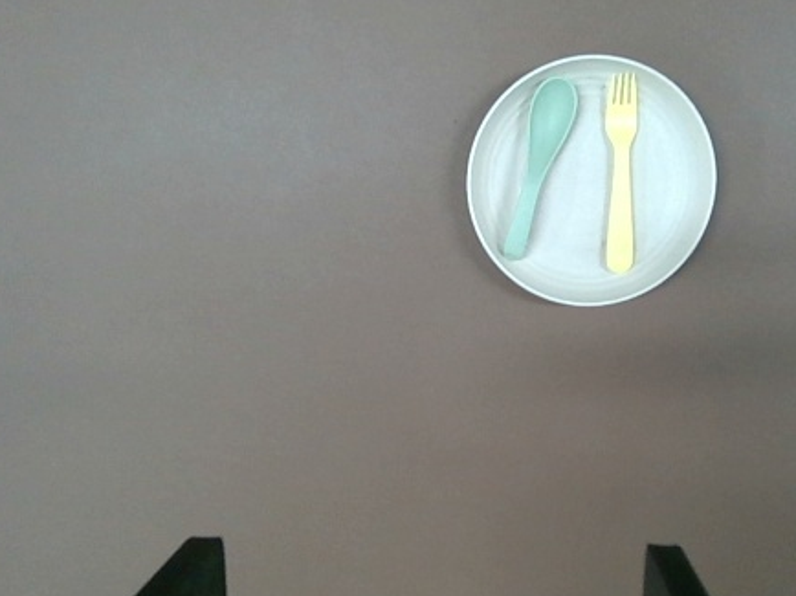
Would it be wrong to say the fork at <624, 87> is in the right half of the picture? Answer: No
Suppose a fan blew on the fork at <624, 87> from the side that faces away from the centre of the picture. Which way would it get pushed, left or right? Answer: Left
